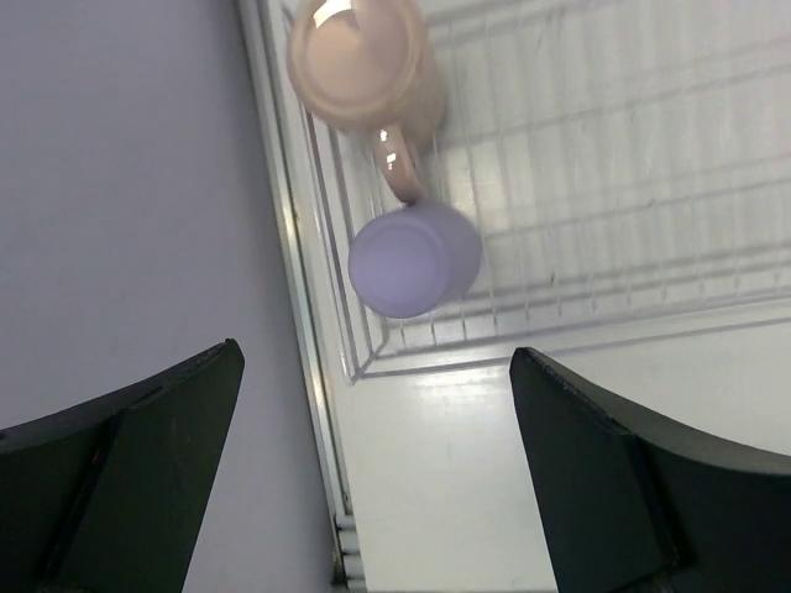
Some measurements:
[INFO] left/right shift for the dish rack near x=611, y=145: 0.19 meters right
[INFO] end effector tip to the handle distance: 0.19 meters
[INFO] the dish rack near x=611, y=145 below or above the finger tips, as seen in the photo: above
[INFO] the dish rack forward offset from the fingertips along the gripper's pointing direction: 0.28 meters
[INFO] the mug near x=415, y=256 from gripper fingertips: 0.13 meters
